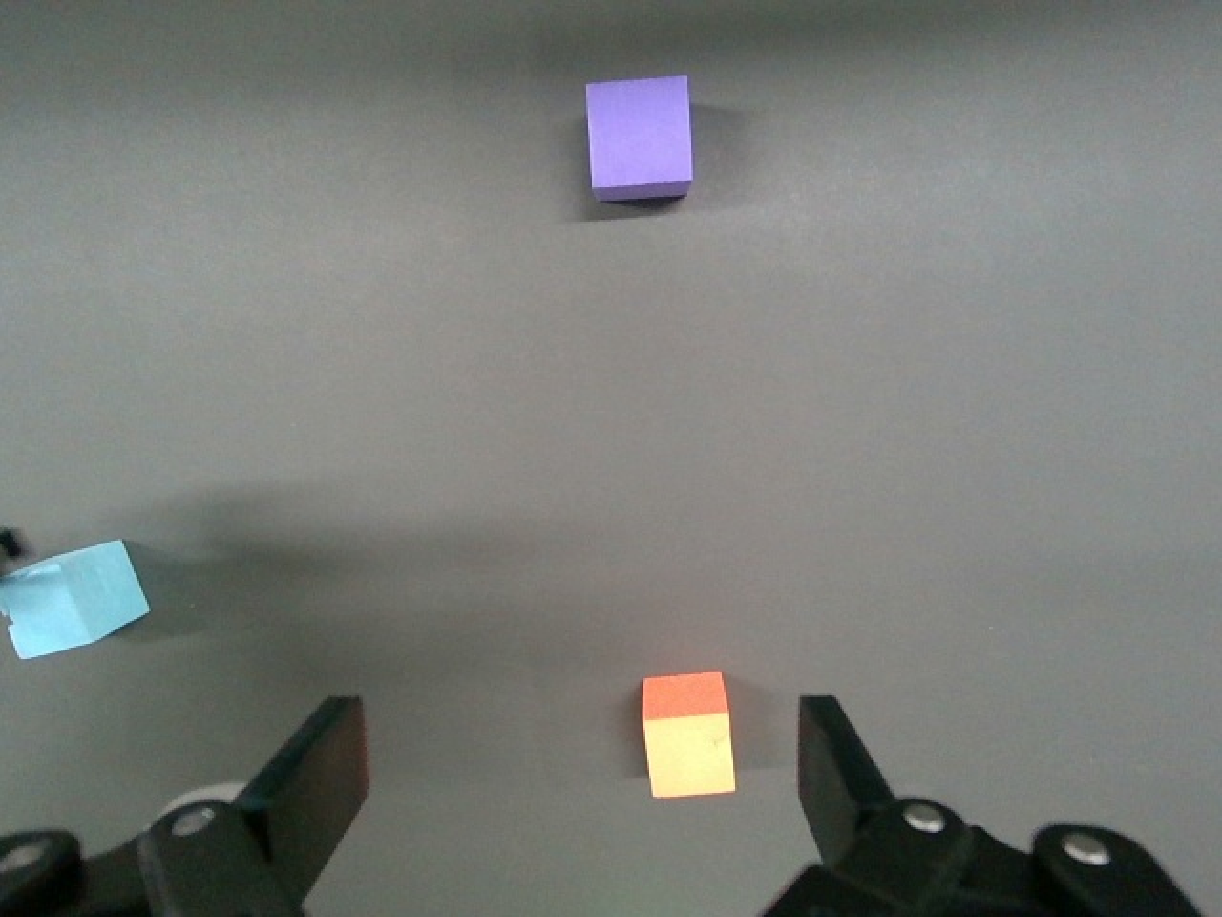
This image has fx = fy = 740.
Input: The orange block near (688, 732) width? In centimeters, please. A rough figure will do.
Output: 6 centimeters
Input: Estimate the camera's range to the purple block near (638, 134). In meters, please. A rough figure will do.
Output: 0.44 meters
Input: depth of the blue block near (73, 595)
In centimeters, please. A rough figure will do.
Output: 52 centimeters
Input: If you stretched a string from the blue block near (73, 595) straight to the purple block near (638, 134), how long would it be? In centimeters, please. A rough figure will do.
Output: 50 centimeters
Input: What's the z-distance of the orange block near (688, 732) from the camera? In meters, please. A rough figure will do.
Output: 0.52 meters
